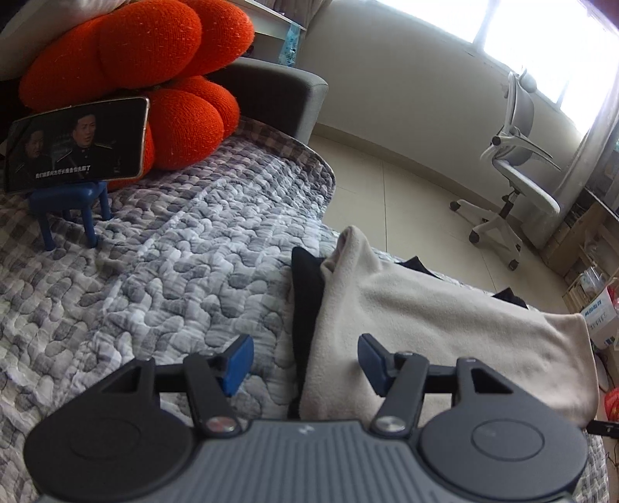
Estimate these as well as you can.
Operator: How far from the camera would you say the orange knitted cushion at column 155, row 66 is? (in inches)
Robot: Looks like 8.6 in.
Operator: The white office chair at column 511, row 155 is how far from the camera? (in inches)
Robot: That's 49.0 in.
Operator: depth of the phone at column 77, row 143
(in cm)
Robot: Around 17.6 cm.
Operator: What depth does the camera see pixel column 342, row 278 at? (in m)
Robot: Pixel column 342, row 278 sits about 0.195 m away.
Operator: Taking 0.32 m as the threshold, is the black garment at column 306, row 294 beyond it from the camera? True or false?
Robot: False.
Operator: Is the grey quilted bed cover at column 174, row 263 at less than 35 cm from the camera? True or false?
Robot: True.
